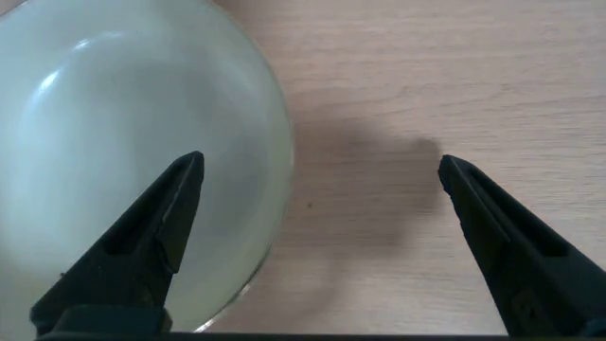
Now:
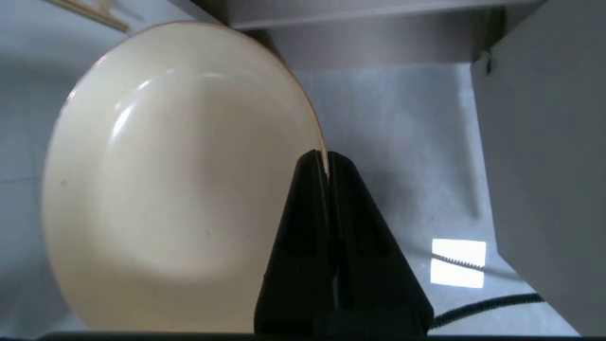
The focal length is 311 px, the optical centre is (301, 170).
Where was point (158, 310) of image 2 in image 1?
out of view
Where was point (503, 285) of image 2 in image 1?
out of view
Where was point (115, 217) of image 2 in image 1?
out of view
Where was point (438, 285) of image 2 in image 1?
out of view
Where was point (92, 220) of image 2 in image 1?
out of view
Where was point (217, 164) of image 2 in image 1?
out of view
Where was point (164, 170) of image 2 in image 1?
out of view
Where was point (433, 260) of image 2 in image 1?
out of view
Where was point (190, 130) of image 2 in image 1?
out of view
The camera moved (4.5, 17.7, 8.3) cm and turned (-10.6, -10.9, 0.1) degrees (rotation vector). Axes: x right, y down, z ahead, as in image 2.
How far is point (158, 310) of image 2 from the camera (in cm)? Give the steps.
In image 1: out of view, so can't triangulate
Estimated depth ~ 16.1 cm
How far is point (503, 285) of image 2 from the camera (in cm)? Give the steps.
In image 1: out of view, so can't triangulate
Estimated depth ~ 74.0 cm
